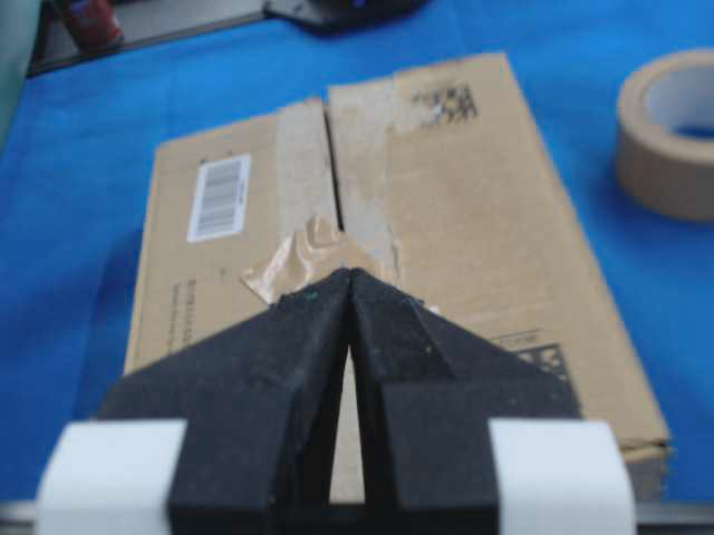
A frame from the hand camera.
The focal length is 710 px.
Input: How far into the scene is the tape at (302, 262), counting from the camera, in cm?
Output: 31.8 cm
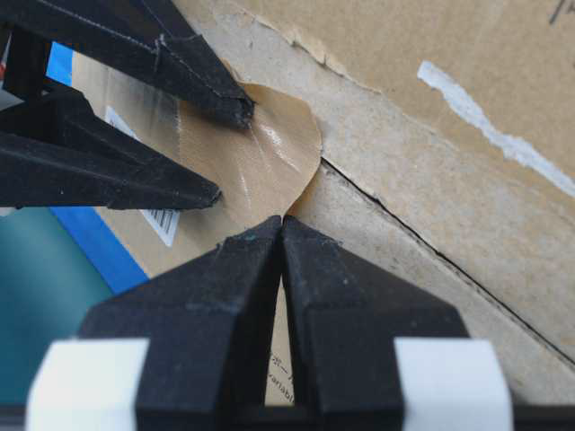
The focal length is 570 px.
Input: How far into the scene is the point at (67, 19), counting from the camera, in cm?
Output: 12.5 cm
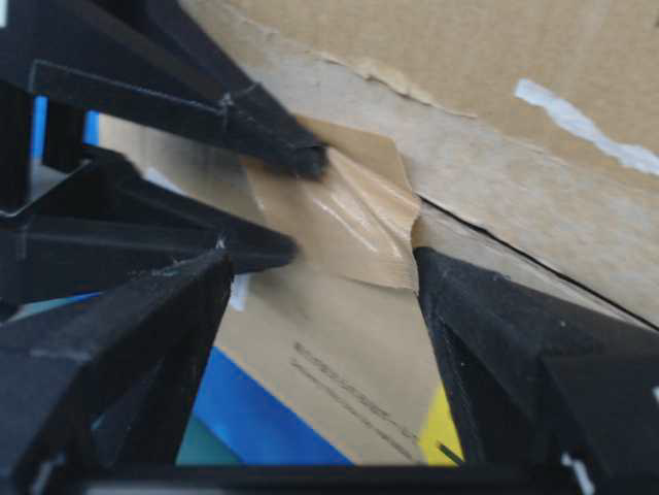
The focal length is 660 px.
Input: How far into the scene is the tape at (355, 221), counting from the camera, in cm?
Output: 16.1 cm
